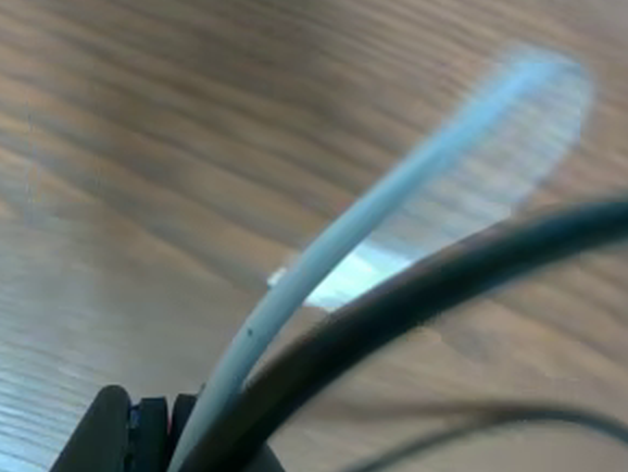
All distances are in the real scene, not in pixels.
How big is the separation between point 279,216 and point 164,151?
4.7 centimetres

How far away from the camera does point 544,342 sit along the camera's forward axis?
11.28 inches

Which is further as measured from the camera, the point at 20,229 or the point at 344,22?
the point at 344,22

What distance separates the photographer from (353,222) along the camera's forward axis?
0.26m

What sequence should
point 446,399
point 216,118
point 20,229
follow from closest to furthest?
1. point 20,229
2. point 216,118
3. point 446,399

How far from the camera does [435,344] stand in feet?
0.89

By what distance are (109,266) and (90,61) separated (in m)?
0.07

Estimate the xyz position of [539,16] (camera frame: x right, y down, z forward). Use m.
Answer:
(0.088, -0.088, 0.296)

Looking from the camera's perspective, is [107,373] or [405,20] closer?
[107,373]

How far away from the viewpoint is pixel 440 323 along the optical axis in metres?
0.27

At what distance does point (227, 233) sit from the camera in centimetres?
24.9

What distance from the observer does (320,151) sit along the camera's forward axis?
0.862 ft

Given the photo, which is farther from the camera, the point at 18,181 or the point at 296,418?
the point at 296,418

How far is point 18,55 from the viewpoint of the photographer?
0.23 metres

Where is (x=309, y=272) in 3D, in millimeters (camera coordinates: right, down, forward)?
(-3, 13, 258)

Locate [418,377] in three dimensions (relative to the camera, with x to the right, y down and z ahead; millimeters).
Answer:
(35, 50, 269)

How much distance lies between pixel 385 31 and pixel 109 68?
106 mm

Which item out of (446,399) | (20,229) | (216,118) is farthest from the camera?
(446,399)

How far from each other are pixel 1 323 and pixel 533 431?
7.64 inches

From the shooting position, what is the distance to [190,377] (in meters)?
0.24

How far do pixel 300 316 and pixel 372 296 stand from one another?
26 millimetres

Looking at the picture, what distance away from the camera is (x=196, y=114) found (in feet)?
0.81

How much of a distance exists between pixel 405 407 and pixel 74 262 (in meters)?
0.13
